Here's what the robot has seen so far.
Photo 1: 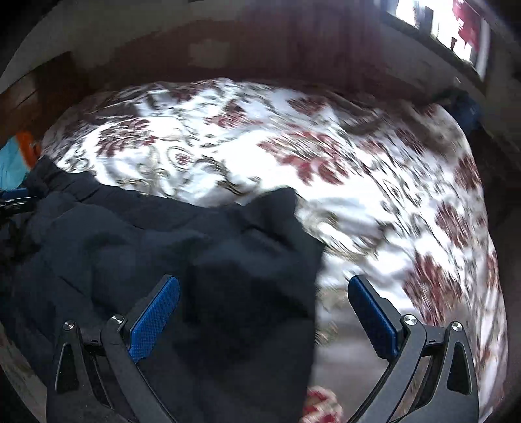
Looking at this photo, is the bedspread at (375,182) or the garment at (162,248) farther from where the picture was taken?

bedspread

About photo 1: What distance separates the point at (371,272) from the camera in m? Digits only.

0.188

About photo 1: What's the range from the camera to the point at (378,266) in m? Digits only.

0.195

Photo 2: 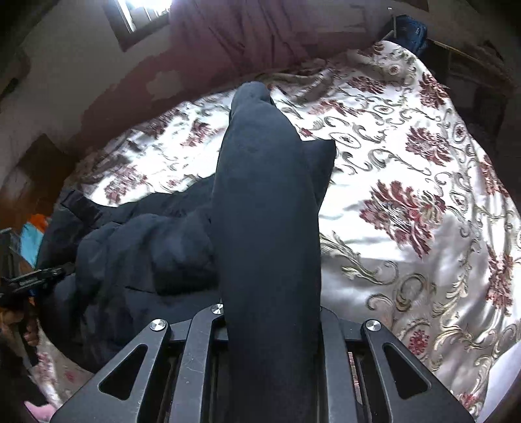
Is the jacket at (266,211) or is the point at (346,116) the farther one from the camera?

point at (346,116)

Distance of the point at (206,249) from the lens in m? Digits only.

0.162

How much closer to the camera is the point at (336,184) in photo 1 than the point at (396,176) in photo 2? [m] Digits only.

0.058

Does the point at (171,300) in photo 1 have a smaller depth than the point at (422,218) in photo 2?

yes

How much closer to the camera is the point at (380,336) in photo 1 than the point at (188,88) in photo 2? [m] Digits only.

0.741

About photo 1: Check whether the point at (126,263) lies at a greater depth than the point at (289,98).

no

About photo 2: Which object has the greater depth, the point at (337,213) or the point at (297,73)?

point at (297,73)

